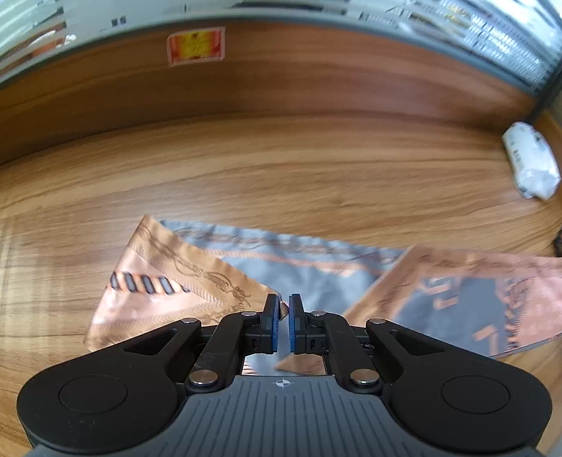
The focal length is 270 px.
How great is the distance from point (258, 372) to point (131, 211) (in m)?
0.194

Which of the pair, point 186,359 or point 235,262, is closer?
point 186,359

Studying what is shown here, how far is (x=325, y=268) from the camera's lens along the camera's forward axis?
24.5 cm

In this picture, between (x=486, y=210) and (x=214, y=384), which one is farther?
(x=486, y=210)

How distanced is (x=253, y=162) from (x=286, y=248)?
0.109 meters

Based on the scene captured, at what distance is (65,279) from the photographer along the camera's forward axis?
0.667 feet

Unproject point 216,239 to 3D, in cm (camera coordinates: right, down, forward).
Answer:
(-5.9, 1.0, 24.6)

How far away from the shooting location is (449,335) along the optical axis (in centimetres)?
22.0

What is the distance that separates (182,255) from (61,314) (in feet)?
0.456

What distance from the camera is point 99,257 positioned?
8.68 inches

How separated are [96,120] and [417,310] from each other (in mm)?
439

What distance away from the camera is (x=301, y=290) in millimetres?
231

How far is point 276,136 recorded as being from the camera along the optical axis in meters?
0.323

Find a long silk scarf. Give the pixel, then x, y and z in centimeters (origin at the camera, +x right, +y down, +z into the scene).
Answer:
[315, 280], at (3.0, 4.6, 23.8)

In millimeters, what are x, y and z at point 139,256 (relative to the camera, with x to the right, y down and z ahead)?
(-130, 25, 228)

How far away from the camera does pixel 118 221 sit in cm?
24.1

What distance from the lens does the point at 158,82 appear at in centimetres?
27.2

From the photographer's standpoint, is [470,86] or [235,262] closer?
[235,262]
